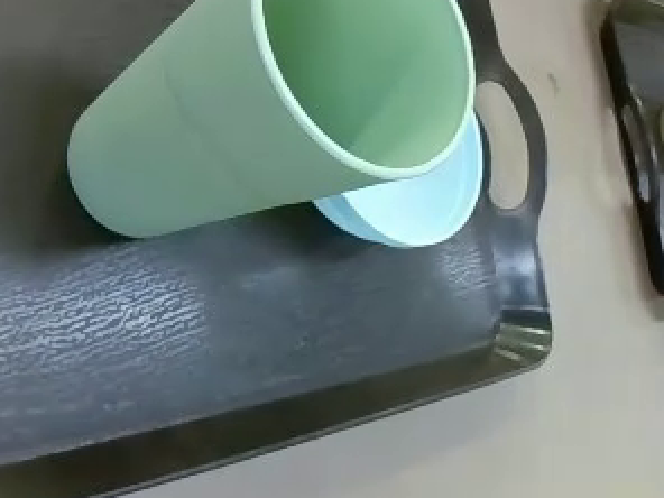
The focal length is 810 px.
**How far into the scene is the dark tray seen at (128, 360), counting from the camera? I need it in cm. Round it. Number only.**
34

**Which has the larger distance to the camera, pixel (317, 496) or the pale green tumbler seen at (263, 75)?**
pixel (317, 496)

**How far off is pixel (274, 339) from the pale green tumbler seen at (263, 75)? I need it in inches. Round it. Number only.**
8

